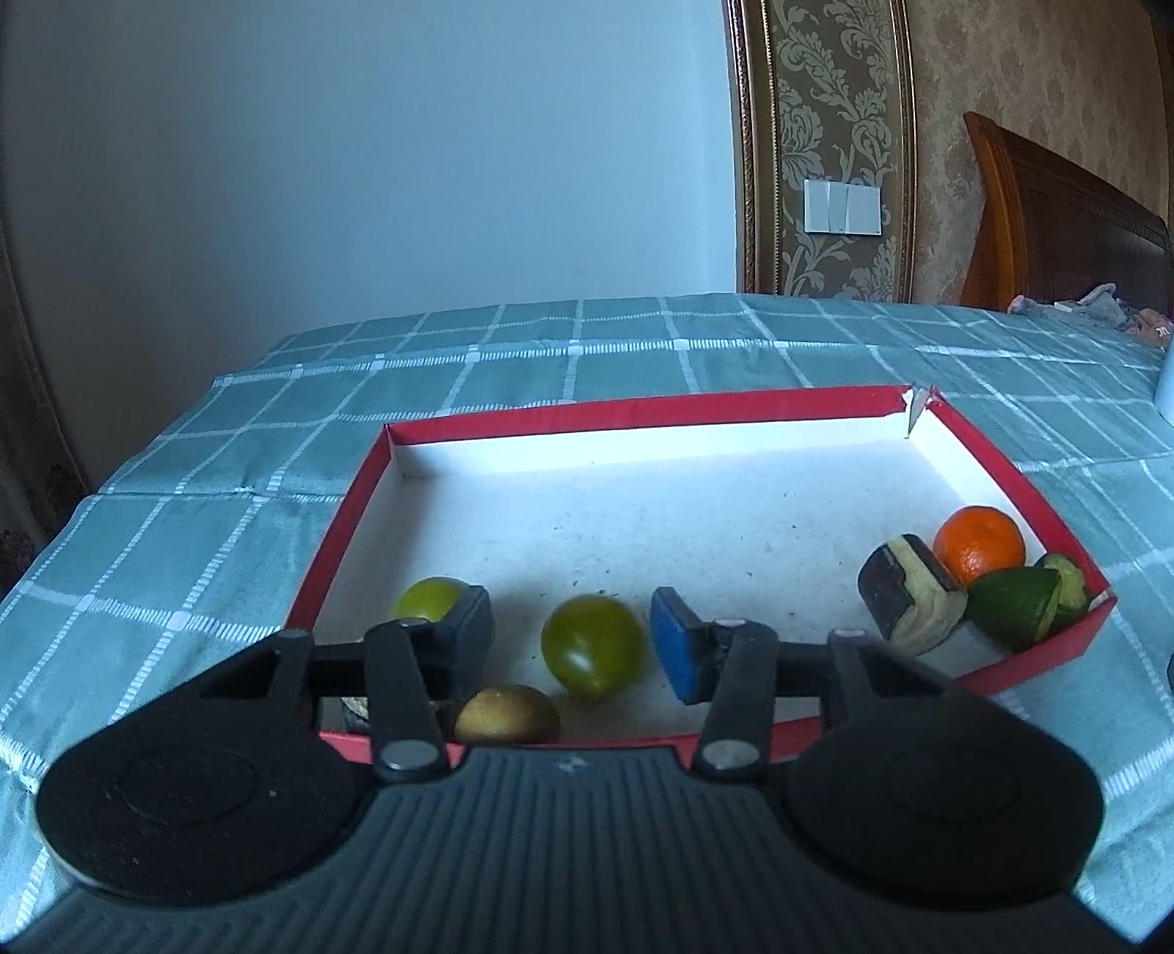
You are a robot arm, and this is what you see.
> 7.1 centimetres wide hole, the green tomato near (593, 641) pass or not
Yes.
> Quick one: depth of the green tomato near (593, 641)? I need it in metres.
The green tomato near (593, 641) sits about 0.157 metres away.
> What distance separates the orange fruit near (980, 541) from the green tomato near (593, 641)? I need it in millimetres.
About 156 millimetres.
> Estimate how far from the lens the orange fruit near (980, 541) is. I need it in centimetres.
Somewhere near 16.9 centimetres.
